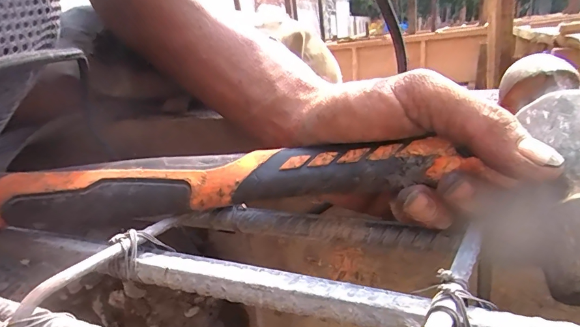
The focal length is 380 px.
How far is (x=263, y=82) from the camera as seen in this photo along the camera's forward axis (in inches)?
8.84

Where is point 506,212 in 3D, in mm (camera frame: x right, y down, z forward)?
(90, 20, 156)

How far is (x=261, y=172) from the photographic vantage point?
0.646 feet

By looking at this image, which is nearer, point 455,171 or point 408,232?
point 455,171

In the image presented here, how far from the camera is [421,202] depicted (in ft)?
0.560

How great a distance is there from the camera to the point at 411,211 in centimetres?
17.2

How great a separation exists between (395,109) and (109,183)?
16.0 cm

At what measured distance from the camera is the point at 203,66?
0.830ft

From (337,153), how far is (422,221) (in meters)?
0.052

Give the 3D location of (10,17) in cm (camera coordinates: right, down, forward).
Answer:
(-11.4, -5.9, 15.9)

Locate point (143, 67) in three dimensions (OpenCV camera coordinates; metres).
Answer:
(-0.123, -0.080, 0.325)

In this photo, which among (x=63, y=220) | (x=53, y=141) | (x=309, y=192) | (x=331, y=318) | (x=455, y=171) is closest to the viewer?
(x=331, y=318)

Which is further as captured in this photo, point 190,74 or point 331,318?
point 190,74

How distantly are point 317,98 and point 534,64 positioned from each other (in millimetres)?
105

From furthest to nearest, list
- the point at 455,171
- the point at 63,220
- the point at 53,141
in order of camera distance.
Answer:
1. the point at 53,141
2. the point at 63,220
3. the point at 455,171

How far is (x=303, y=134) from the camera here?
7.82 inches

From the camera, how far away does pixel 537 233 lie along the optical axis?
144 millimetres

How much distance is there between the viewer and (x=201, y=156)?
21.4 cm

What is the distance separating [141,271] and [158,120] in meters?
0.179

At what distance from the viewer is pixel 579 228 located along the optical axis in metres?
0.136

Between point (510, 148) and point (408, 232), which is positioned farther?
point (408, 232)

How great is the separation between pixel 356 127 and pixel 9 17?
0.153 meters

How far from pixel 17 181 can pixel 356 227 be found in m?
0.205
